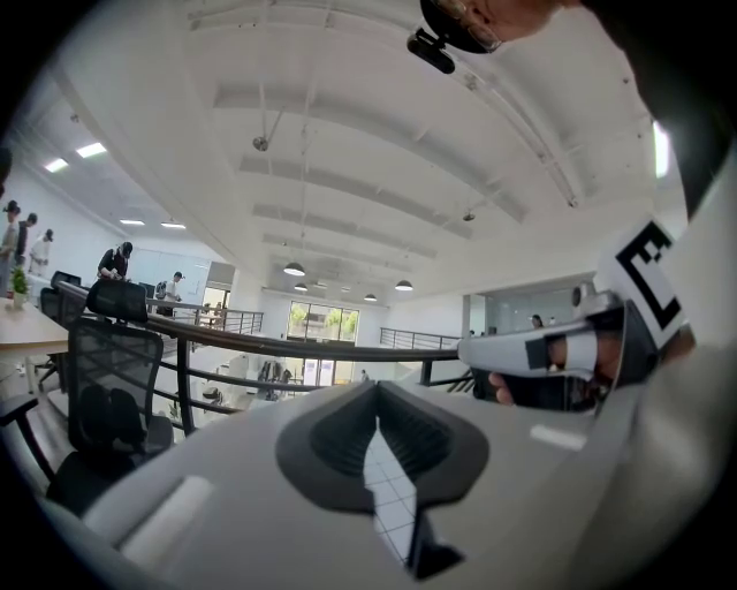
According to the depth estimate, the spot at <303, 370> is 594 cm from the camera.
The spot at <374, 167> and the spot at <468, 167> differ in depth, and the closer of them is the spot at <468, 167>.
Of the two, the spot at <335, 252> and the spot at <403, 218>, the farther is the spot at <335, 252>.
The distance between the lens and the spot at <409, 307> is 622 cm.
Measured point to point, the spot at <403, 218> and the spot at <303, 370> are 607 cm apart.
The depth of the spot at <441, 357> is 106 cm.
